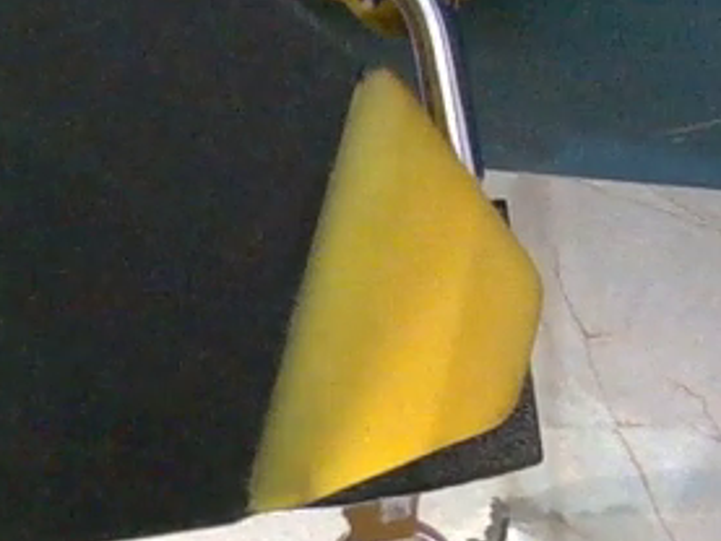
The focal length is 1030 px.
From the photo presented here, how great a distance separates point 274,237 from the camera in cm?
7.3

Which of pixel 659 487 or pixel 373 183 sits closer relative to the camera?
pixel 373 183

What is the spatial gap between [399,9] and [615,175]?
7.5cm

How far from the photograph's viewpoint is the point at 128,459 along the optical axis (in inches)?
2.78

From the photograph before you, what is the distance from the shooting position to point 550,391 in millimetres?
166

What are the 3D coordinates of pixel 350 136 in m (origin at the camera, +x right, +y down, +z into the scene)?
(-0.001, -0.010, 0.076)

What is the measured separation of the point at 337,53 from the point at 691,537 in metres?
0.107

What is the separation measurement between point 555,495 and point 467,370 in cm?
7.4

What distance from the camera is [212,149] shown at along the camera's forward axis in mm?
71

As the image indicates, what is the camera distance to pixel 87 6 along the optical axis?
0.068 meters

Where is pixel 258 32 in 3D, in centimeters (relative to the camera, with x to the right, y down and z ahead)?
(-0.7, -1.7, 7.2)

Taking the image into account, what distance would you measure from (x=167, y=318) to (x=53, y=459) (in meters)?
0.013

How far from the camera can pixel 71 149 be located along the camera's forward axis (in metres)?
0.068

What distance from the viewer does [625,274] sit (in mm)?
168

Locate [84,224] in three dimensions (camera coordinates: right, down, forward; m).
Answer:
(-0.019, -0.003, 0.068)

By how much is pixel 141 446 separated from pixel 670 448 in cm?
10.7

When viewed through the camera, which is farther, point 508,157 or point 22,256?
point 508,157

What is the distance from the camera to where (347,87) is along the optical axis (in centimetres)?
7.5

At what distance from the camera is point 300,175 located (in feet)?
0.242

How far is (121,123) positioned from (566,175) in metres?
0.118
